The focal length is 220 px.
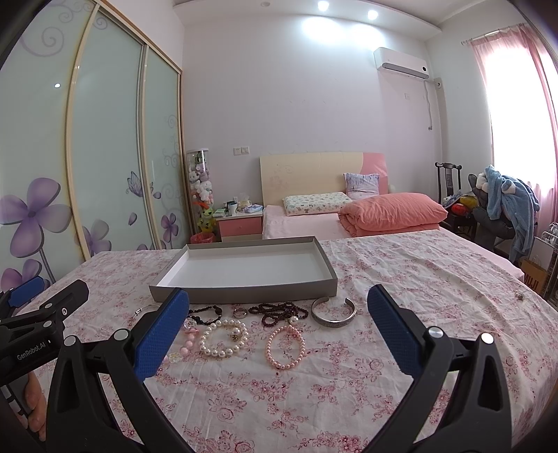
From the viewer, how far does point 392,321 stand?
7.5 centimetres

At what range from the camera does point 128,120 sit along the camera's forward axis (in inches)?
45.94

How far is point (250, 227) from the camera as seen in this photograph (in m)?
2.113

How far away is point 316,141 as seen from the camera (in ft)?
7.407

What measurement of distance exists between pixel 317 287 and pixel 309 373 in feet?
0.480

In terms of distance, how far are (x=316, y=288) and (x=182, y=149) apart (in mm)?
2385

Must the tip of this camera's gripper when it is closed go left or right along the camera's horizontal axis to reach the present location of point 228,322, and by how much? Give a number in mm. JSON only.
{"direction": "left", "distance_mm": 72}

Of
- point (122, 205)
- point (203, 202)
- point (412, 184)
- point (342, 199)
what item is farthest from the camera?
point (412, 184)

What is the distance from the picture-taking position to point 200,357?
21.8 cm

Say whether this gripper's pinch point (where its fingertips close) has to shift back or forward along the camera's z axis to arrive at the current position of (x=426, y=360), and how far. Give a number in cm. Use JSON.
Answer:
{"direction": "back", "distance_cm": 8.2}

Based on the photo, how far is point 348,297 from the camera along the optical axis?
322 millimetres

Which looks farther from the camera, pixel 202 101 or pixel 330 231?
pixel 202 101

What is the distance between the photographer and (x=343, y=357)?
0.209 metres

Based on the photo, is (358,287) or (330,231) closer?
(358,287)

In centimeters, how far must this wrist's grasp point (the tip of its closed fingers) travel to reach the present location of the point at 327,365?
14.9

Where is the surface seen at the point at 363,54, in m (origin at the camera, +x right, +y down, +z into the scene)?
(1.083, -2.196, 1.937)

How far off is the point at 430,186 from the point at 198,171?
3.007 meters

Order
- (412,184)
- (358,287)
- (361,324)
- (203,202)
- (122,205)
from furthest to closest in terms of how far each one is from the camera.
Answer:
(412,184) → (203,202) → (122,205) → (358,287) → (361,324)

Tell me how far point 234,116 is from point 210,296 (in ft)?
7.512

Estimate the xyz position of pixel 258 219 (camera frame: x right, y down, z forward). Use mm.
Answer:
(-194, -65, 2092)

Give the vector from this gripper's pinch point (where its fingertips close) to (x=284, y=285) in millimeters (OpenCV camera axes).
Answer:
(8, 53, 189)

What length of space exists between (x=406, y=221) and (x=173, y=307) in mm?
1366

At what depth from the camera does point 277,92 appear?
2.085 metres

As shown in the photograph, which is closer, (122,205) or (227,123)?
(122,205)

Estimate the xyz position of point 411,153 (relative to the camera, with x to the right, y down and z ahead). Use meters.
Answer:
(1.748, -0.963, 2.320)

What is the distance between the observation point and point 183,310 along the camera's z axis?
3.76 inches

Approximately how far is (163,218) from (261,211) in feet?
3.134
